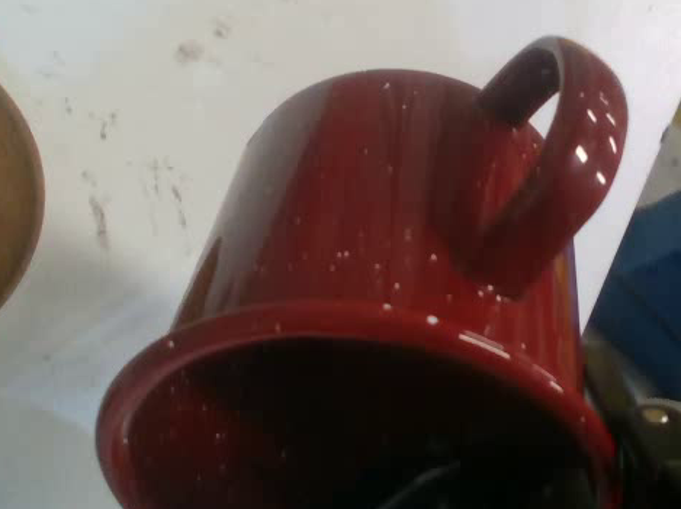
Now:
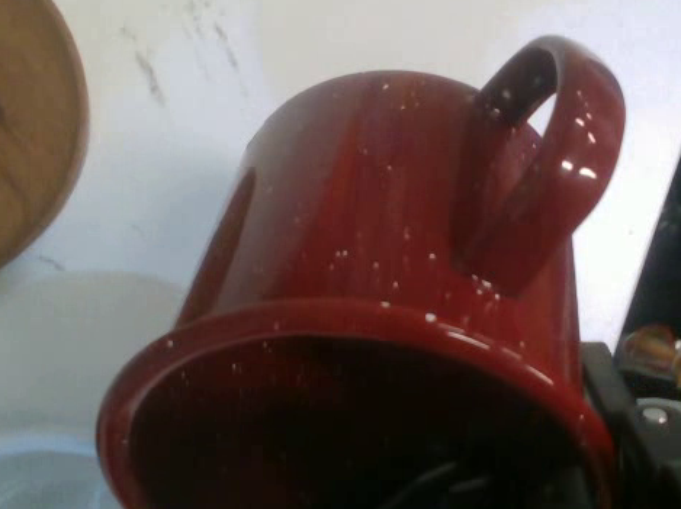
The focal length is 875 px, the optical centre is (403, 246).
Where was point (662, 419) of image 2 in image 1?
on the gripper
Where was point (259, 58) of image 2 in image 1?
[207, 223]
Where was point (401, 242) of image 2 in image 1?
moved
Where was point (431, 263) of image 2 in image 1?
moved
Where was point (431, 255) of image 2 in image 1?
moved
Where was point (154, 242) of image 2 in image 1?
[66, 377]
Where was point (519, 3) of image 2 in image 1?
hidden
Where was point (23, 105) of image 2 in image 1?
out of view
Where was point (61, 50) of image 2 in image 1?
[27, 177]
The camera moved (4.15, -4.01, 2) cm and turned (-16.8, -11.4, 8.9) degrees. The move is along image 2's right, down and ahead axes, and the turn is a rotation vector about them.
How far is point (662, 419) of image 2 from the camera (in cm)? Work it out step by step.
In image 1: it moves with the camera, so can't triangulate
Depth ≈ 13.8 cm
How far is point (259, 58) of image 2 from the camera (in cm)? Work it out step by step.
In image 1: (207, 223)
Lens distortion: small
With the camera's turn undone = (207, 223) rotated by (16.8, 11.4, -8.9) degrees = (358, -21)
Disparity in x = 358 - 259 = 99 px
Pixels from centre = 358 - 403 = -45 px
Depth = (focal length * move right - pixels from centre * move ahead) / disparity = (875 * 4.15 - (-45) * 2) / 99 = (3631.25 - (-90)) / 99 = 3721.25 / 99 = 37.6 cm
